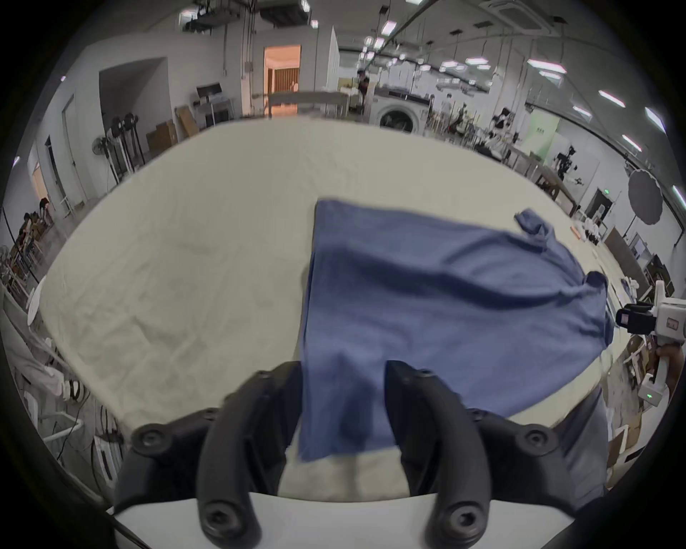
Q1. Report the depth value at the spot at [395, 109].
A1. roughly 153.2 centimeters

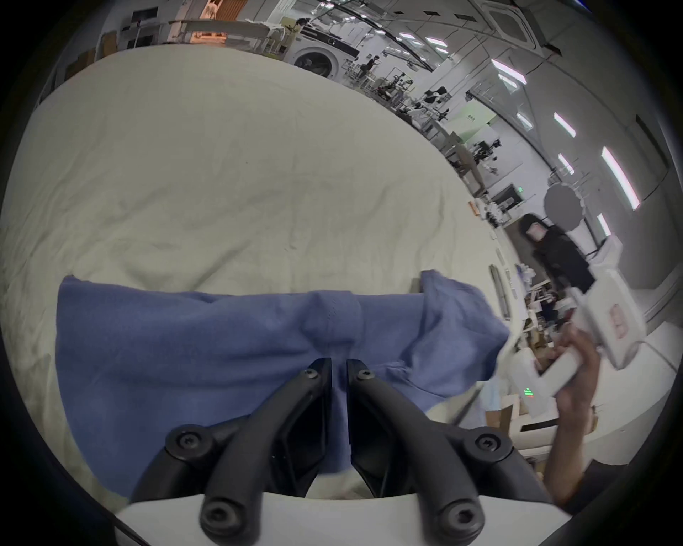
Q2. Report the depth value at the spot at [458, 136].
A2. roughly 378.2 centimeters

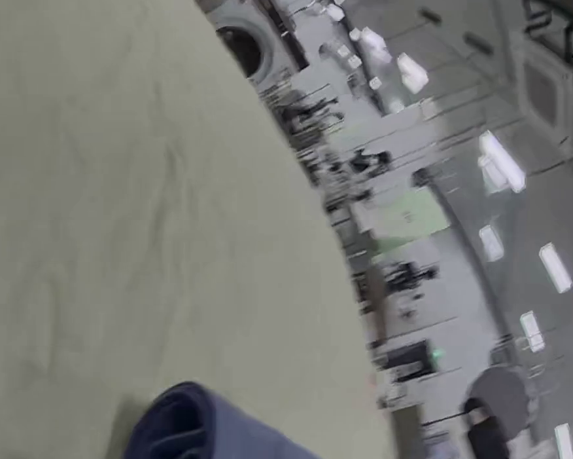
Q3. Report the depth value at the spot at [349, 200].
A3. roughly 614.9 centimeters

